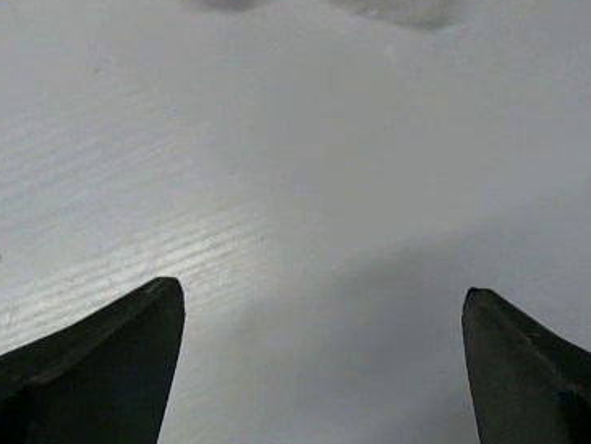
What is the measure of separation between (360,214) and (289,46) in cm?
8.3

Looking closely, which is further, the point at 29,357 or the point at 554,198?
the point at 554,198

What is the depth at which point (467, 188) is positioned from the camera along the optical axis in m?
0.28

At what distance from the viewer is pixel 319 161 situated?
28.4cm

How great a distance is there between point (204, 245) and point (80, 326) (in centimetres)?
16.5

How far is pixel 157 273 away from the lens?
0.912 feet

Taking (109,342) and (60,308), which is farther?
(60,308)

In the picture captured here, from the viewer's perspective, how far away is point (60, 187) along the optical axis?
0.923ft

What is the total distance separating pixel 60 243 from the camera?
0.28 metres

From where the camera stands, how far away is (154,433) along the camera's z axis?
0.13 metres

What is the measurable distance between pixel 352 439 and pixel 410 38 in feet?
0.60

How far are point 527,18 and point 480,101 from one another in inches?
1.86

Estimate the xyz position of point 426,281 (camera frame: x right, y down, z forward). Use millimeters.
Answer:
(58, 26, 279)

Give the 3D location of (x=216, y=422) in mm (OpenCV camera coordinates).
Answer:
(-33, 85, 272)

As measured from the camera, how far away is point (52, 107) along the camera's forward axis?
285 millimetres

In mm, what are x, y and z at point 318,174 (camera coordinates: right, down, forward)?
(10, -21, 284)

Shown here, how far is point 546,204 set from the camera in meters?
0.28

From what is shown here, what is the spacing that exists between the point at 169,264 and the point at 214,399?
0.06m

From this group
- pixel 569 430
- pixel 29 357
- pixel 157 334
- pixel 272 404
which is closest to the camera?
pixel 569 430

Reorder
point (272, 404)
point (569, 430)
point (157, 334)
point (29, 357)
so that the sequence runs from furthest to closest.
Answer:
point (272, 404), point (157, 334), point (29, 357), point (569, 430)

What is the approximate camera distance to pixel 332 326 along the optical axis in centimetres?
27.7

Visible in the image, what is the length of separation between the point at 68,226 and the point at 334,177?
116 millimetres

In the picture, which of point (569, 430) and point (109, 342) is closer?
point (569, 430)
